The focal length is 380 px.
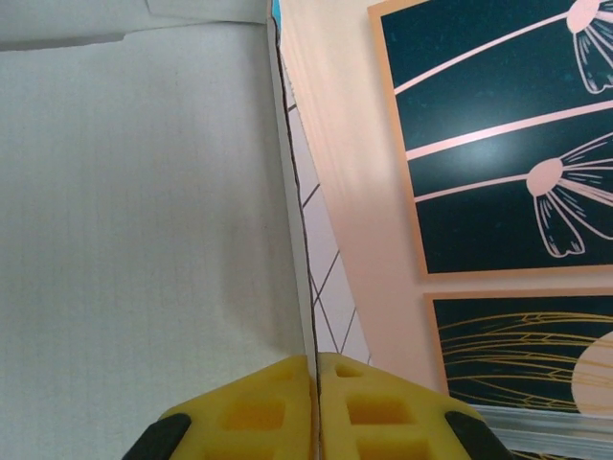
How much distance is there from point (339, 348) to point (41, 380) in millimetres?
406

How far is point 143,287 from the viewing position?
12.6 cm

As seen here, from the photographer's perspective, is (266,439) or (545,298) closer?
(266,439)

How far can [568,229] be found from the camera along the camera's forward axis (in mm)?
411

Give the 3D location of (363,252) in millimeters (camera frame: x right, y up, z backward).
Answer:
(77, -25, -511)

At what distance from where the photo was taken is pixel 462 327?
0.522 meters

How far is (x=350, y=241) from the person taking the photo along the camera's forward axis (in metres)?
0.508

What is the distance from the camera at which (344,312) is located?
0.517 m

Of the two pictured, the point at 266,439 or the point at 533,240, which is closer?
the point at 266,439

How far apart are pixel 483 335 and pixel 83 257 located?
523 millimetres

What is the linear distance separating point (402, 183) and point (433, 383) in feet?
1.116

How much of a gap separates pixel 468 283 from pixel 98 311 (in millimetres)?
457

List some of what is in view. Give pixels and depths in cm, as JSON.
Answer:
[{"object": "white panel", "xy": [145, 211], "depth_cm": 13.0}]

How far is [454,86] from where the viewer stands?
1.234ft

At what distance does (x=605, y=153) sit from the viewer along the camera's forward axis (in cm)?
36.4

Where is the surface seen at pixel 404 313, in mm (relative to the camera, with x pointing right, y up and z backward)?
(141, -114, -542)

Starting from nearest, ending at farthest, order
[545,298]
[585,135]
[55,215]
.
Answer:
[55,215] → [585,135] → [545,298]

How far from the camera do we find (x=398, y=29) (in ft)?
1.202
